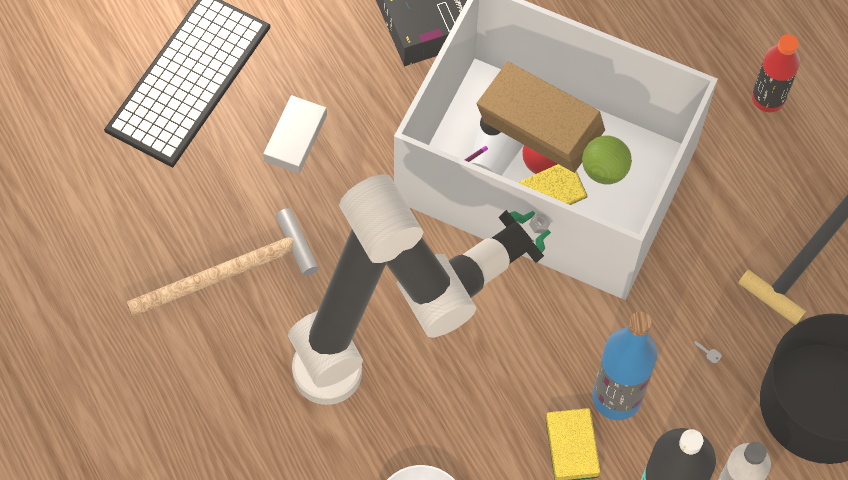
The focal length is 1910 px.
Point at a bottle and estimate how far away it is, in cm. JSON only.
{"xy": [747, 463], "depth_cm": 271.4}
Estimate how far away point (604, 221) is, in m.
2.788
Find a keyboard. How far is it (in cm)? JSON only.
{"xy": [187, 79], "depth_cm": 310.9}
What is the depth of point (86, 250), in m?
2.998
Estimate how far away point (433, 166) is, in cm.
287.1
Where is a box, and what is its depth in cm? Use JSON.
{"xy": [540, 116], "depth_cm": 288.4}
